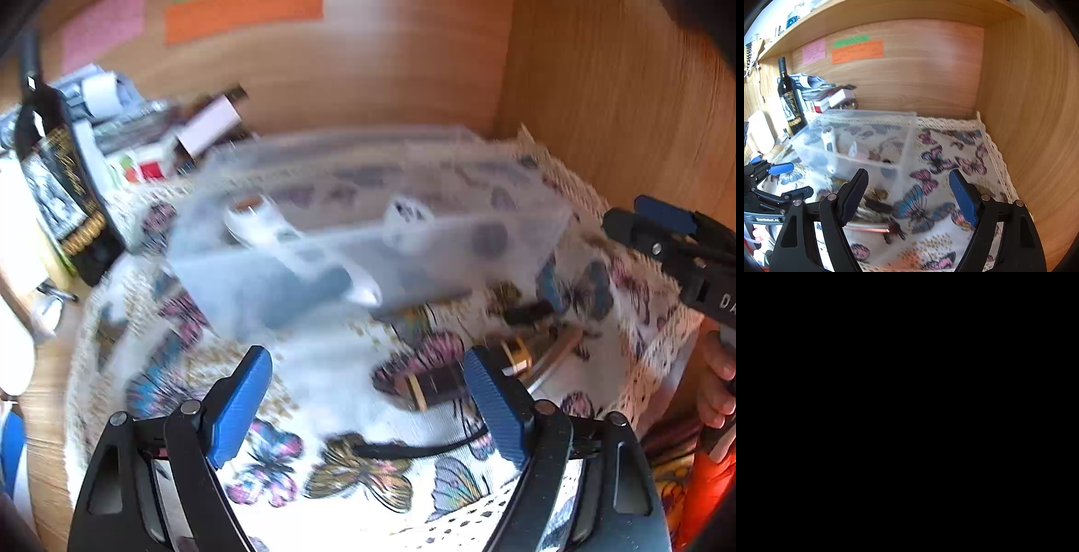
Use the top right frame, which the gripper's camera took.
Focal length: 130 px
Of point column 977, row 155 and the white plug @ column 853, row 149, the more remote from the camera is point column 977, row 155.
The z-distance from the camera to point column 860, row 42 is 0.315m.
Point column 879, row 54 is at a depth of 0.342m.
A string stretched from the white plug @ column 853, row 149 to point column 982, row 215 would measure 0.229m.
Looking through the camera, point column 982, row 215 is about 0.055m away.
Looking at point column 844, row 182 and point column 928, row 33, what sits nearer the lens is point column 844, row 182.
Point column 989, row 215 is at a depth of 0.053m.
